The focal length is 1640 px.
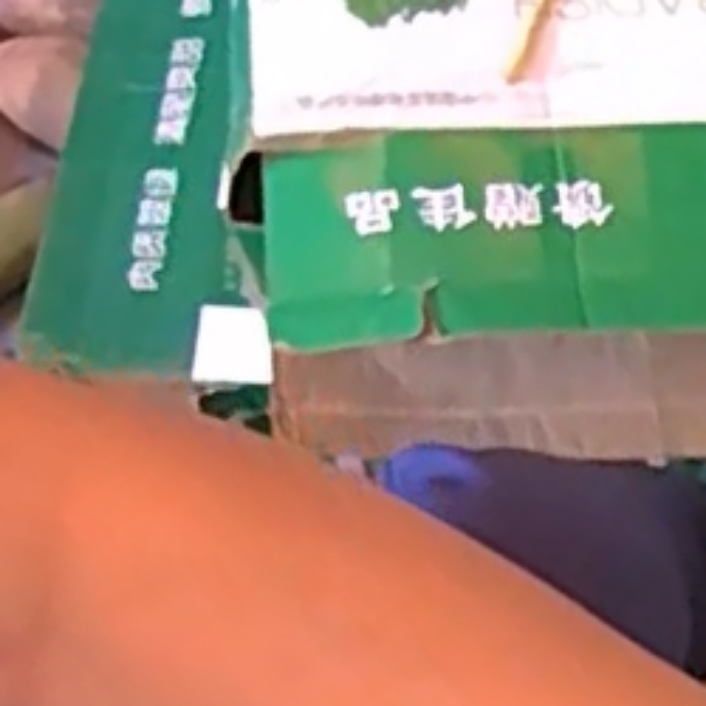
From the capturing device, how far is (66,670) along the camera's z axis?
1.021 ft

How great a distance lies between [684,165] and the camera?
0.674 metres

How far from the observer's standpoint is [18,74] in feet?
3.389

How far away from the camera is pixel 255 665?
1.025ft

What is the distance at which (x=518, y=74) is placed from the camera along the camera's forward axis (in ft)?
2.261

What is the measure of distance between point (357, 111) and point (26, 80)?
40.9 cm

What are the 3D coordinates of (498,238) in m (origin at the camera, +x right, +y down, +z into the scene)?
(0.059, -0.047, 0.664)

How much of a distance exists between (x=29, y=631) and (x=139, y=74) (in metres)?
0.626

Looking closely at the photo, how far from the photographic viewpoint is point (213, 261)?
84.8cm

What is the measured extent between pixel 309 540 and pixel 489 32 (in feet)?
1.378

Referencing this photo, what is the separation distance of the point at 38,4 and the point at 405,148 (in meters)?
0.450

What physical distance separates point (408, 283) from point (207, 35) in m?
0.306

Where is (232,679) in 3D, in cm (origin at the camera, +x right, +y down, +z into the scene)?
(-2.2, 6.0, 31.3)

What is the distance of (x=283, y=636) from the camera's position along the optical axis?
31.2 cm

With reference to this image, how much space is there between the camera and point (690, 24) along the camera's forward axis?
0.701m

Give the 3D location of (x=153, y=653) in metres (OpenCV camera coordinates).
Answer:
(-0.036, 0.055, 0.309)

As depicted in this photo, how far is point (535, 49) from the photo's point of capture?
0.695 metres
